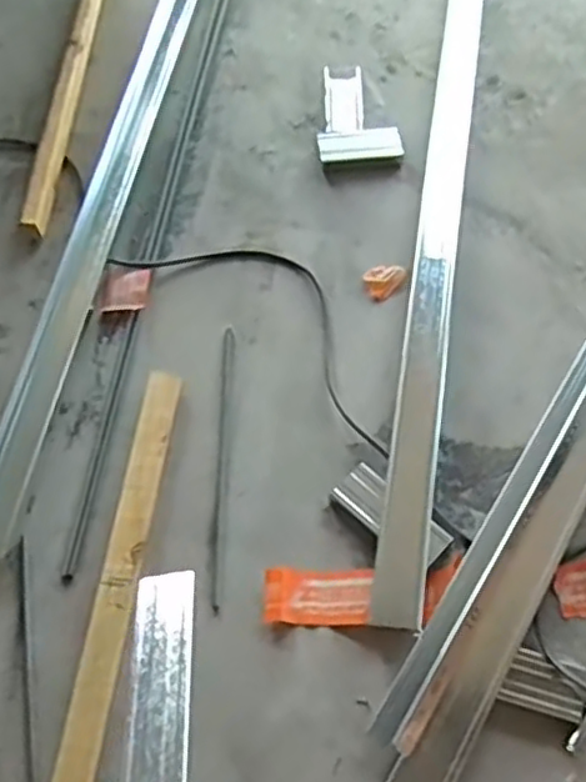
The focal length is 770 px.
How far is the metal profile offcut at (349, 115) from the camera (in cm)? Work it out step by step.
Edges: (357, 65), (357, 162)
Actual span ≈ 12.9 cm
Span in the image = 162 − 65 = 97 px
Depth = focal length × actual span / span in the image = 770 × 12.9 / 97 = 102.4 cm
